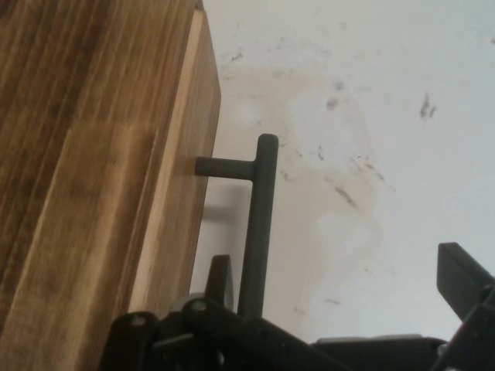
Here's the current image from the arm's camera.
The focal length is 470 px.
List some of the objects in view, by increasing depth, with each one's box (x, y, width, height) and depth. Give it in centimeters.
wooden cabinet: [0, 0, 220, 370], 26.0 cm
black drawer handle: [196, 134, 82, 184], 31.0 cm

